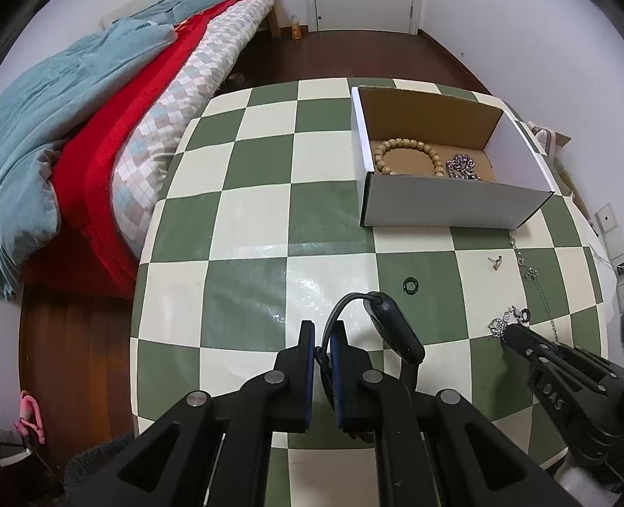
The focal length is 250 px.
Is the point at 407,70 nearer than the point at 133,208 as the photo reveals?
No

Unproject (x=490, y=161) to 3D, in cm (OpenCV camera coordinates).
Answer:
(22.0, -11.7, 24.1)

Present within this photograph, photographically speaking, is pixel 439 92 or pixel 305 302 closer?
pixel 305 302

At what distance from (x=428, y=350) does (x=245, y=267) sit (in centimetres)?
16.9

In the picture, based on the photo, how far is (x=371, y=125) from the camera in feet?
0.806

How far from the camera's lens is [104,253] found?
0.319 metres

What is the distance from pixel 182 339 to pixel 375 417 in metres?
0.190

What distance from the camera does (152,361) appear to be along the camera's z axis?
0.187 metres

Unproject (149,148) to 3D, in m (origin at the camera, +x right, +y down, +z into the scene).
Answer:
(-0.252, -0.163, 0.305)

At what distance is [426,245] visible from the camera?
8.25 inches

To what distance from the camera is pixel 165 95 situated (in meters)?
0.356

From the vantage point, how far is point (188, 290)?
0.698 feet

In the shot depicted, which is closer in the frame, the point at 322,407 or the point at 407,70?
the point at 322,407

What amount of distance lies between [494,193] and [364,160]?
0.110m

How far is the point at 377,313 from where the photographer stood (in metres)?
0.103

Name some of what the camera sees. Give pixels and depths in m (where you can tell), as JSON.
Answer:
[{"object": "bead bracelet", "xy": [409, 158]}, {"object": "box", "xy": [450, 207], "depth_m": 0.184}, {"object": "table", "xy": [253, 238], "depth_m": 0.228}, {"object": "silver chain", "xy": [462, 167]}]

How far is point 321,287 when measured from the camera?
204mm

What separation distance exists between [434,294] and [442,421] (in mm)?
152
